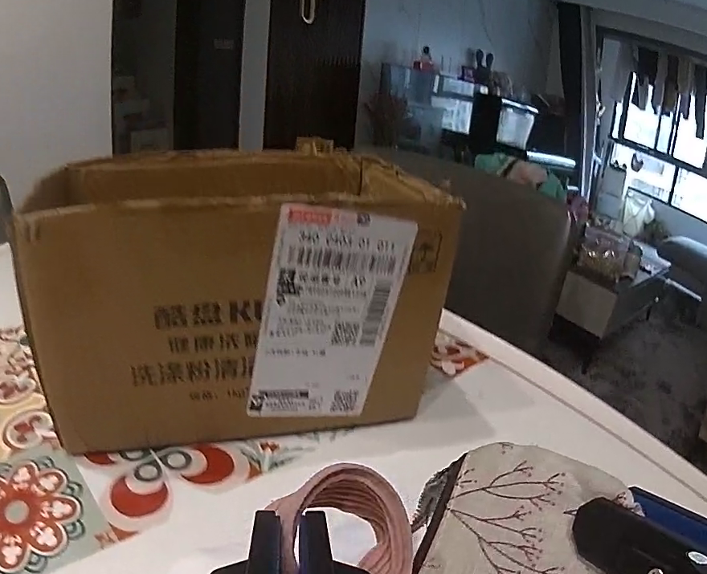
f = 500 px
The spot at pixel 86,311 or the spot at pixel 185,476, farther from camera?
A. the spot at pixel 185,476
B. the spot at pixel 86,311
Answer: A
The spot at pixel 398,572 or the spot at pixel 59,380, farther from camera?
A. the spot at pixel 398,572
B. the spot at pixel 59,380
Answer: B
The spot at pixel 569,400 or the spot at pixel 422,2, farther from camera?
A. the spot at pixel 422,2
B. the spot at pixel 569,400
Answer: A
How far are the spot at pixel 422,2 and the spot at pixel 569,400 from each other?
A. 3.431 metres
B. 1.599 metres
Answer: A
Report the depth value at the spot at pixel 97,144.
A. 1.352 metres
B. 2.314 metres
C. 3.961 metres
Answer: A
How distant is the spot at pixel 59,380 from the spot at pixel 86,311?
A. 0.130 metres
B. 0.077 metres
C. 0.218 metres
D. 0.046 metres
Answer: D
